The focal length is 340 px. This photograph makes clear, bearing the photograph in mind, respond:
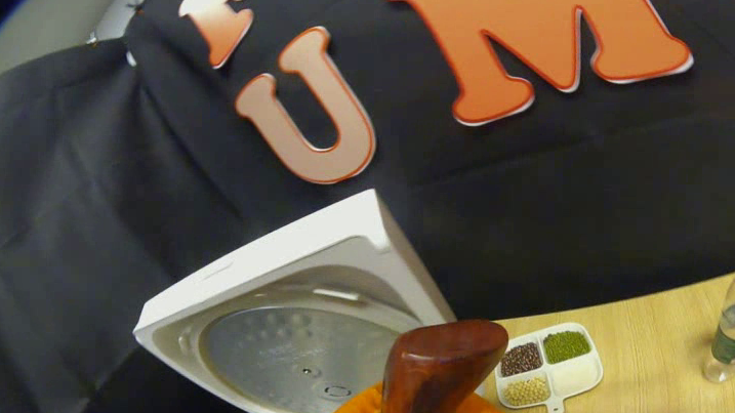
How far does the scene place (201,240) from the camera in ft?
2.378

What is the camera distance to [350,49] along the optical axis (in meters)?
0.451

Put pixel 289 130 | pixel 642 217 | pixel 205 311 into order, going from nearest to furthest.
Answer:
pixel 205 311 → pixel 642 217 → pixel 289 130

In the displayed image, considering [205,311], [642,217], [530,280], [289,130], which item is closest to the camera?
[205,311]

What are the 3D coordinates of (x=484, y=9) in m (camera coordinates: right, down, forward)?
(0.140, -0.299, 0.338)

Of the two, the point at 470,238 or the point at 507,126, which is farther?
the point at 470,238

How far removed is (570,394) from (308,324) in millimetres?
386

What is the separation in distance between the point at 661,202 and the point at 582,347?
27.9cm

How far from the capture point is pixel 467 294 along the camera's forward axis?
1.925ft

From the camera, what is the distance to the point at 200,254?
0.737 metres

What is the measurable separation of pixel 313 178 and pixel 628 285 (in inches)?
24.80

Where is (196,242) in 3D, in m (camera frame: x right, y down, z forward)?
(-0.426, 0.090, 0.727)

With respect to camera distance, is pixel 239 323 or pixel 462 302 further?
pixel 462 302

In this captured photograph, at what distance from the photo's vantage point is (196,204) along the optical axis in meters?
0.702

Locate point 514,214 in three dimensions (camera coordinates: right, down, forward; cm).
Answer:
(22.7, 1.2, 47.1)

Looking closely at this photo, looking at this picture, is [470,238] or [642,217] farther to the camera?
[470,238]

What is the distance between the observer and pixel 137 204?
693 millimetres

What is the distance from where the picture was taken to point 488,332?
3.17 inches

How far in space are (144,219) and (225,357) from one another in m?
0.704

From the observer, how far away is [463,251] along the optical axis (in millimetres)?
544

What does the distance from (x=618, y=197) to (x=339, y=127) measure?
0.458 metres

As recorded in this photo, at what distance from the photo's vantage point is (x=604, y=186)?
14.89 inches

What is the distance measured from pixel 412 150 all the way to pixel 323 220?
1.247ft
